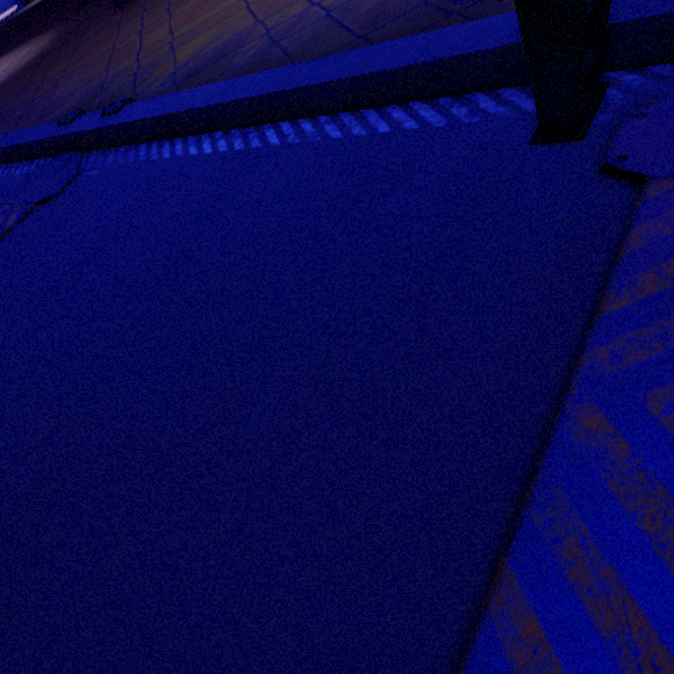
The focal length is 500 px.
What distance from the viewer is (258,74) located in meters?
3.64

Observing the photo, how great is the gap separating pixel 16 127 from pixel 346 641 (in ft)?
23.5

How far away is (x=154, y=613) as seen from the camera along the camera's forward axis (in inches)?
49.6

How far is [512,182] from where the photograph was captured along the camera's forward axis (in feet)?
6.66

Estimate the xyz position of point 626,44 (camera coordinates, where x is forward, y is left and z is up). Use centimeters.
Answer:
(226, -115, 116)

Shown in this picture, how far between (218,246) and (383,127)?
3.45ft

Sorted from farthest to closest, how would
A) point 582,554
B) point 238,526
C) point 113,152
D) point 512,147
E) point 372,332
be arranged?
1. point 113,152
2. point 512,147
3. point 372,332
4. point 238,526
5. point 582,554

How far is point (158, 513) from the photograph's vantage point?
1492mm

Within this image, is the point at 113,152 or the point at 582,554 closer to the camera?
the point at 582,554

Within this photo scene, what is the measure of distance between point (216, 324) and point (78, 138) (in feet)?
11.8

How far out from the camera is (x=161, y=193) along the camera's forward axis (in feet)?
10.7

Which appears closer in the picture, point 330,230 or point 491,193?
point 491,193

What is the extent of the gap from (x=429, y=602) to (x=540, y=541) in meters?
0.27

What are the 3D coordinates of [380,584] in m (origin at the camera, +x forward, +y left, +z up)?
(1.13, -0.10, -0.59)

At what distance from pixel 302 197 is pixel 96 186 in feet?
7.13

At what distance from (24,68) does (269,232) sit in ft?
34.0

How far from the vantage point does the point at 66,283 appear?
9.47 feet

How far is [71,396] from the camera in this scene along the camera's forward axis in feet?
6.87

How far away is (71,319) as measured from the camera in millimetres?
2567

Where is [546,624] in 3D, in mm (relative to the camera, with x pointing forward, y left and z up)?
(956, -408, -567)

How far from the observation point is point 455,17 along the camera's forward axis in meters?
3.06

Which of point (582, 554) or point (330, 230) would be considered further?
point (330, 230)

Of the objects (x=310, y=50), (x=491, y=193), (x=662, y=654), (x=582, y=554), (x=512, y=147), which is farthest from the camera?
(x=310, y=50)
